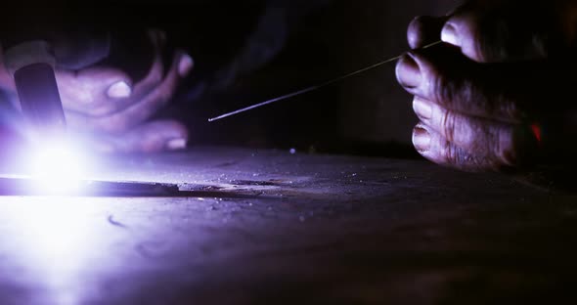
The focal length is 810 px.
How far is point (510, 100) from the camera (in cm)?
31.2
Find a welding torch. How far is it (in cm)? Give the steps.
Pixel: (36, 86)
Endpoints: (23, 42), (52, 136)
Apparent size = √((52 − 23)² + (136 − 42)²) = 98 px
True size ≈ 5.0 cm
Distance = focal length × true size ÷ apparent size = 810 × 5.0 ÷ 98 = 41.3 cm
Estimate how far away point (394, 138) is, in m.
0.544
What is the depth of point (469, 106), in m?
0.325
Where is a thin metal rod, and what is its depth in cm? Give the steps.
Pixel: (314, 87)
Endpoints: (208, 120), (439, 42)
Apparent size = √((439 − 208)² + (120 − 42)²) = 244 px
True size ≈ 10.9 cm
Distance = focal length × true size ÷ apparent size = 810 × 10.9 ÷ 244 = 36.2 cm
